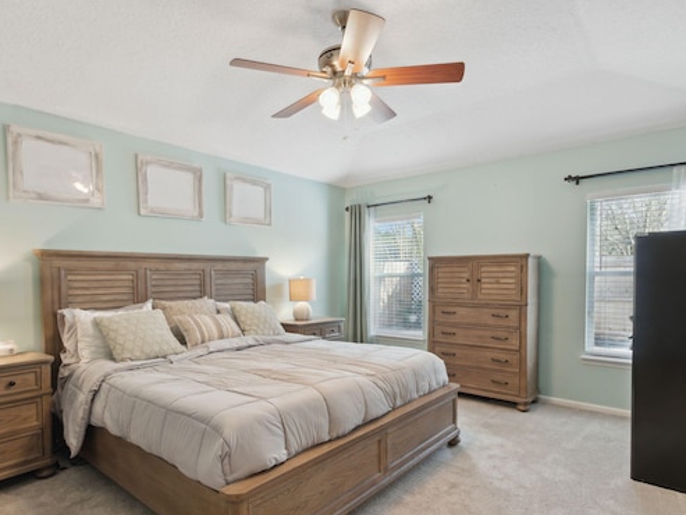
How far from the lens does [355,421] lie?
226 centimetres

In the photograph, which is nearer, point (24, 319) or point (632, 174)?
point (24, 319)

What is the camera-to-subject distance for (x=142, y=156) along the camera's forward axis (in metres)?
3.79

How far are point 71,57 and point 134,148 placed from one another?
3.32 ft

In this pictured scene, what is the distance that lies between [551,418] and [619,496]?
53.3 inches

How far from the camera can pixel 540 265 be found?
170 inches

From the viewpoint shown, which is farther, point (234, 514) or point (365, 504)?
point (365, 504)

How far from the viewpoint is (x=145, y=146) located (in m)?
3.83

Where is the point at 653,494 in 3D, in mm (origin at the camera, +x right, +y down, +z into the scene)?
(1873, 1439, 2466)

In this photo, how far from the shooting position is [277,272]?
5.02m

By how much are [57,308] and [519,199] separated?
4.48 meters

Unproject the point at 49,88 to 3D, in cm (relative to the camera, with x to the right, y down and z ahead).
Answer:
(-219, -126, 302)

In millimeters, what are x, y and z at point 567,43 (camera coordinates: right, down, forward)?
(1565, -1493, 2938)

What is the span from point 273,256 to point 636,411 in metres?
3.75

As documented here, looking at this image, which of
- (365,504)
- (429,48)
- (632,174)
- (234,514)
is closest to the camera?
(234,514)

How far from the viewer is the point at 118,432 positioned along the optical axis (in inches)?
88.2

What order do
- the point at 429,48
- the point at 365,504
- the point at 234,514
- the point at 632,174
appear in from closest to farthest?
the point at 234,514 < the point at 365,504 < the point at 429,48 < the point at 632,174

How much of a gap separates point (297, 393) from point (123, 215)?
2604mm

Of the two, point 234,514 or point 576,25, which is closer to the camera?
point 234,514

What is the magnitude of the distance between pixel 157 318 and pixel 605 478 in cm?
333

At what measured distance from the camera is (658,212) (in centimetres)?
372

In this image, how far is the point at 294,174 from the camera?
5235mm

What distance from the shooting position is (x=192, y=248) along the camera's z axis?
13.7 feet
